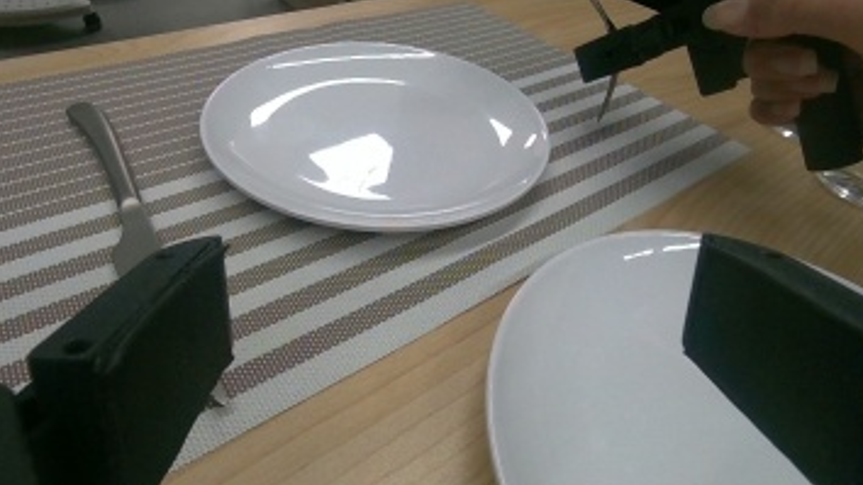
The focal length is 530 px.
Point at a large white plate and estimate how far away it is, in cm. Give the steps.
Position in the image: (369, 135)
Endpoints: (203, 136), (547, 136)
Span in the image = 547 − 203 = 344 px
Actual span ≈ 19.4 cm
Distance from the camera = focal length × actual span / span in the image = 530 × 19.4 / 344 = 29.9 cm
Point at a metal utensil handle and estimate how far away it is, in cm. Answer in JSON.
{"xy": [86, 113], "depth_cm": 30.6}
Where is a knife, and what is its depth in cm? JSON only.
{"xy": [147, 240], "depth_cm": 24.0}
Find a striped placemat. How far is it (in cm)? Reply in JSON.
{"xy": [340, 293], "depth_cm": 23.3}
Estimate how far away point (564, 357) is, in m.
0.206
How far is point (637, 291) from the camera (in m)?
0.233
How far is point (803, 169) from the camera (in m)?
0.344
